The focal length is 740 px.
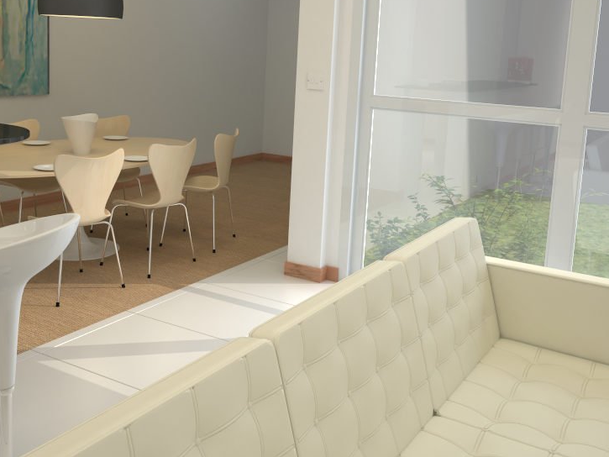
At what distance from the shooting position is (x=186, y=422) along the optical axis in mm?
1428

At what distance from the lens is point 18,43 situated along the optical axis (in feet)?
20.4

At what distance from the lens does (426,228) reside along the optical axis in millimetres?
4797

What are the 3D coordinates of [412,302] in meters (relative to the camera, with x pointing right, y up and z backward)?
(0.34, -0.23, -2.39)

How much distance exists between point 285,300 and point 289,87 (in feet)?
18.0

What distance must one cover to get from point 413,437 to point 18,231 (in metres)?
1.43

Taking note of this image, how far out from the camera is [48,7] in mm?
4858

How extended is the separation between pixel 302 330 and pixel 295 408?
0.59ft

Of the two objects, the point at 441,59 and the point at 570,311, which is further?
the point at 441,59

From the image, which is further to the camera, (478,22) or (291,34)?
(291,34)

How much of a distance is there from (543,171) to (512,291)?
1565 mm

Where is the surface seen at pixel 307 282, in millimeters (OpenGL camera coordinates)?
(15, -360, -5057)

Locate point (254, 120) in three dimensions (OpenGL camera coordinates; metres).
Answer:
(-0.66, 1.43, -9.79)

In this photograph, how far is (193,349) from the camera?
3.88 metres

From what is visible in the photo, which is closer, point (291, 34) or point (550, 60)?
point (550, 60)

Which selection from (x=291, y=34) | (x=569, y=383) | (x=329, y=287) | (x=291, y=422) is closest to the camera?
(x=291, y=422)

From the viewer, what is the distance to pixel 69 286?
4.72m

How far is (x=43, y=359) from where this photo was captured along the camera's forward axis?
3.65 meters

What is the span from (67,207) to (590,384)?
5.23 m

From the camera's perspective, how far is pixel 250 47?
9.40 metres

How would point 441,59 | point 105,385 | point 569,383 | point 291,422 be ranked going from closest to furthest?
1. point 291,422
2. point 569,383
3. point 105,385
4. point 441,59

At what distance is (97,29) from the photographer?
23.1ft

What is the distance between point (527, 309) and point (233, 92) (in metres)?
6.77
